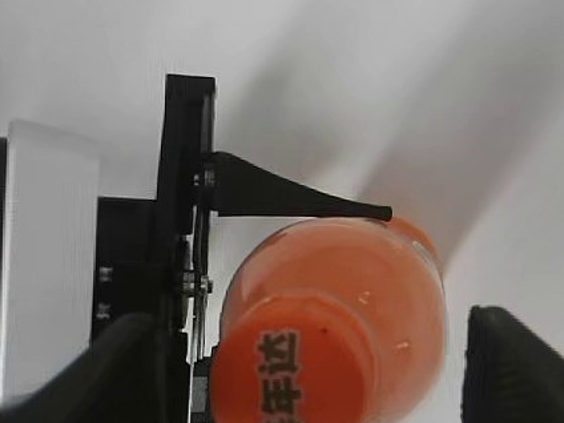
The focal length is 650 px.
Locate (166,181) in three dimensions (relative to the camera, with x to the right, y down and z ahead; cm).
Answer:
(-4.2, -1.1, 24.5)

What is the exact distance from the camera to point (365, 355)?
11.8 centimetres

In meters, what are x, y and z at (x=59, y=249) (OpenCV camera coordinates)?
(-0.058, 0.010, 0.174)

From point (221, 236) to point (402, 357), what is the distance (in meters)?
0.241

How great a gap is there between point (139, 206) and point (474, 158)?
188 mm

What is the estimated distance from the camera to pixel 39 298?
0.172 m

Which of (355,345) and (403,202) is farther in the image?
(403,202)

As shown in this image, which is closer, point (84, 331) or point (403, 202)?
point (84, 331)

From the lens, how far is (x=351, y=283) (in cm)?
14.9

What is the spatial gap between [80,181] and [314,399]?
0.095m

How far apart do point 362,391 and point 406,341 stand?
0.038 metres

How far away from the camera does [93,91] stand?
0.401 m

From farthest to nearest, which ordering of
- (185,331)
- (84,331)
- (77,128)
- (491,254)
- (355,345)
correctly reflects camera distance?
1. (77,128)
2. (491,254)
3. (185,331)
4. (84,331)
5. (355,345)

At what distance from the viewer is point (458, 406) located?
347 mm

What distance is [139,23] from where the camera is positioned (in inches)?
15.48

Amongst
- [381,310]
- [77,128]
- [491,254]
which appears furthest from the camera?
[77,128]

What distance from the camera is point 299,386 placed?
4.57 inches

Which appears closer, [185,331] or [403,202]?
[185,331]

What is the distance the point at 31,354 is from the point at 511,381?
125 millimetres

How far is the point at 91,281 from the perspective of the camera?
0.176m

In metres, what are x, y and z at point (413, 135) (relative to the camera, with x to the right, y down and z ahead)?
(0.071, -0.042, 0.353)

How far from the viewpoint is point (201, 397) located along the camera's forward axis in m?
0.252

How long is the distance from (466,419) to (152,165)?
0.995ft
